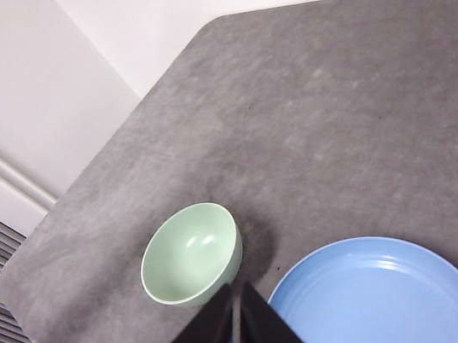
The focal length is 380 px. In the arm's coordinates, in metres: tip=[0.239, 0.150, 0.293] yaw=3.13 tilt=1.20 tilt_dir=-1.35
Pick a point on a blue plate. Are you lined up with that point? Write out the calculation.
Blue plate: pixel (385, 320)
Spot straight below the gripper: below the picture
Error right in the picture ≈ 0.009 m
Error up in the picture ≈ 0.106 m
Picture right, in the arm's axes = (cos(yaw), sin(yaw)) = (cos(3.13), sin(3.13)) = (-1.000, 0.012)
Picture up, in the arm's axes = (-sin(yaw), cos(yaw)) = (-0.012, -1.000)
Move = error right · picture right + error up · picture up = 0.009 · (-1.000, 0.012) + 0.106 · (-0.012, -1.000) = (-0.010, -0.106) m
Target = tip + move = (0.239, 0.150) + (-0.010, -0.106) = (0.229, 0.044) m
Length of the move = √((-0.010)² + (-0.106)²) = 0.106 m
Lined up (within 0.02 m)? 0.106 ≥ 0.02, so no
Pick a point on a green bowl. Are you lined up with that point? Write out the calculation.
Green bowl: pixel (191, 252)
Spot straight below the gripper: below the picture
Error right in the picture ≈ -0.211 m
Error up in the picture ≈ 0.251 m
Picture right, in the arm's axes = (cos(yaw), sin(yaw)) = (cos(3.13), sin(3.13)) = (-1.000, 0.012)
Picture up, in the arm's axes = (-sin(yaw), cos(yaw)) = (-0.012, -1.000)
Move = error right · picture right + error up · picture up = -0.211 · (-1.000, 0.012) + 0.251 · (-0.012, -1.000) = (0.208, -0.254) m
Target = tip + move = (0.239, 0.150) + (0.208, -0.254) = (0.447, -0.104) m
Length of the move = √(0.208² + (-0.254)²) = 0.328 m
Lined up (within 0.02 m)? 0.328 ≥ 0.02, so no
